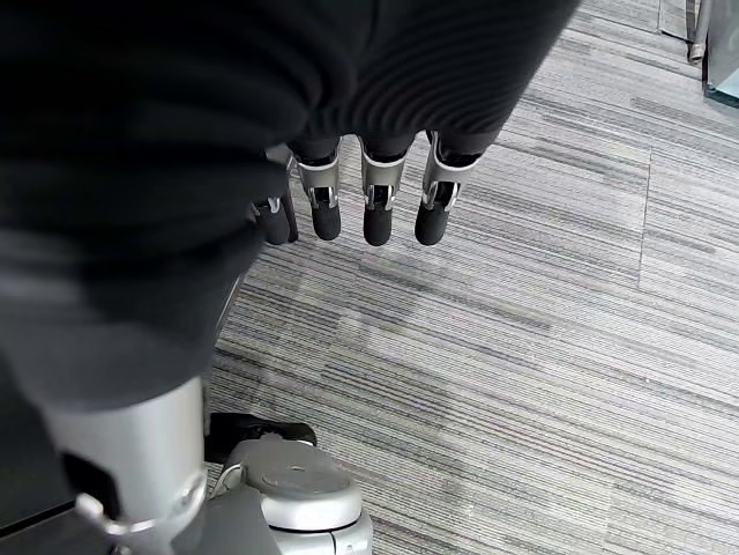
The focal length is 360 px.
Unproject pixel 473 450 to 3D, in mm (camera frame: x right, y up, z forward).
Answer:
(177, -225, 532)

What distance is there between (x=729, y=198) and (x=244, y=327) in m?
0.91

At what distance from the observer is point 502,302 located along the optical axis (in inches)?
23.52

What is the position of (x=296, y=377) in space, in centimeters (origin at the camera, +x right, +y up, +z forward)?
(-8.7, -12.8, 57.1)

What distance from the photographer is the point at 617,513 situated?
0.51 meters

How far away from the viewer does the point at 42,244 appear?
0.04 m

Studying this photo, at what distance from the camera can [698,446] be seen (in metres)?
0.53

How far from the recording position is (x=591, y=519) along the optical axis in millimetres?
503

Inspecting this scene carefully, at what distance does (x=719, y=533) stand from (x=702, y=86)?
0.84 metres

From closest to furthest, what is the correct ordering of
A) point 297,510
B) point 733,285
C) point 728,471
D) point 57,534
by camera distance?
point 57,534 < point 297,510 < point 728,471 < point 733,285

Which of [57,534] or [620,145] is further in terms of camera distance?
[620,145]

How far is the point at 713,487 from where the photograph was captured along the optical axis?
515 mm

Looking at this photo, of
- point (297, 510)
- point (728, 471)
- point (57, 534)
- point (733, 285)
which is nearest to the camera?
point (57, 534)

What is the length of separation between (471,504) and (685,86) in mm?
931

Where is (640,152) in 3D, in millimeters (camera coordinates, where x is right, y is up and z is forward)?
(549, 273, 695)

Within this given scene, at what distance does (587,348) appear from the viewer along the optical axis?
57.4 centimetres

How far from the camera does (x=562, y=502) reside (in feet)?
1.67

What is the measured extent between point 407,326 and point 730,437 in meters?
0.51

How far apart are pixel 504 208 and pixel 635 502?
1.589 feet

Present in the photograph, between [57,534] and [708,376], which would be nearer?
[57,534]

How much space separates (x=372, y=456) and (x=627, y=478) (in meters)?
0.36

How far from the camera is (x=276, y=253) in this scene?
2.067ft

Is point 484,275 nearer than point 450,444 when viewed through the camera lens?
No
